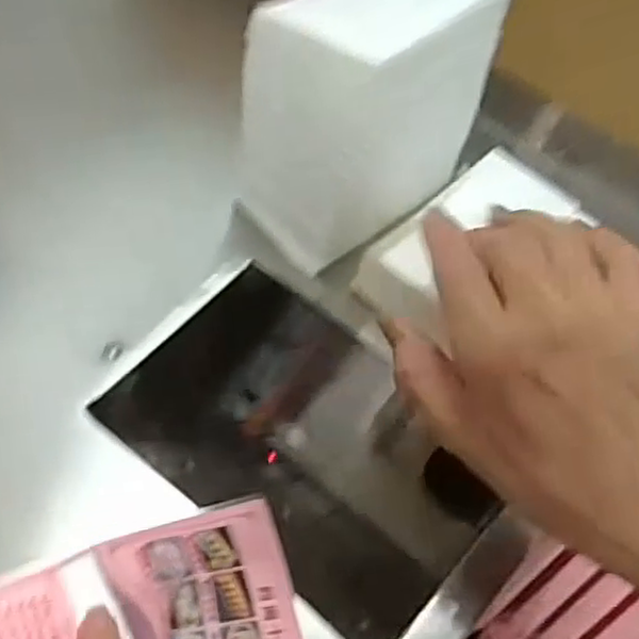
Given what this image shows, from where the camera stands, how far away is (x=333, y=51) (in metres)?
0.324

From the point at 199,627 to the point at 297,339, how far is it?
0.267 m

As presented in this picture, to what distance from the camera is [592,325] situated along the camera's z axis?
0.906 ft

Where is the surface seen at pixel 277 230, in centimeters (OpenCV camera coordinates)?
(-2.5, -4.5, 40.7)

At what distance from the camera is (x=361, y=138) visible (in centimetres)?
35.3

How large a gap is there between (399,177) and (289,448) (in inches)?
8.52

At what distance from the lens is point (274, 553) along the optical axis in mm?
296

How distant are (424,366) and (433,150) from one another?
0.442ft

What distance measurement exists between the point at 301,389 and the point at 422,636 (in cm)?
24.8

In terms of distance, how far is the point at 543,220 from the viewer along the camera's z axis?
329 mm

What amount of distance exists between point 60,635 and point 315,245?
0.227 m

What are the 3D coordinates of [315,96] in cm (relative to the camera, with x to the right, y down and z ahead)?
(-0.5, -9.3, 34.1)

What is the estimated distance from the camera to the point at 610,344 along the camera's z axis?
276 millimetres

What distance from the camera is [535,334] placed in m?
0.274

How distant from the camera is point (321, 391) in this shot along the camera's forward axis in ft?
1.739

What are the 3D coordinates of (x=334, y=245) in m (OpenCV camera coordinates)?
(0.005, -0.035, 0.398)

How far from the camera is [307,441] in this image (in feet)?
1.725

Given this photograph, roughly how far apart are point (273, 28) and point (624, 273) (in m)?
0.174
